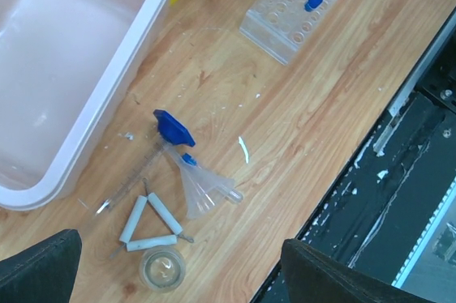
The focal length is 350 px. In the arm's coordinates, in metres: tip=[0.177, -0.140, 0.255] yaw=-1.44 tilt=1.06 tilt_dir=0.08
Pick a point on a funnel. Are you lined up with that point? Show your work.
Funnel: pixel (208, 187)
Where the gripper would land if lowered vertically: (164, 252)
Error right in the image ≈ 0.050 m
Error up in the image ≈ 0.077 m
Image right, in the arm's axes = (cos(yaw), sin(yaw)) = (cos(-1.44), sin(-1.44)) = (0.130, -0.991)
Image up, in the arm's axes = (-sin(yaw), cos(yaw)) = (0.991, 0.130)
Move = error right × image right + error up × image up = 0.050 × (0.130, -0.991) + 0.077 × (0.991, 0.130) = (0.083, -0.040) m
Goal = tip + move = (0.177, -0.140) + (0.083, -0.040) = (0.260, -0.180) m
Length of the move = √(0.083² + (-0.040)²) = 0.092 m
Lined up (within 0.02 m)? 0.092 ≥ 0.02, so no
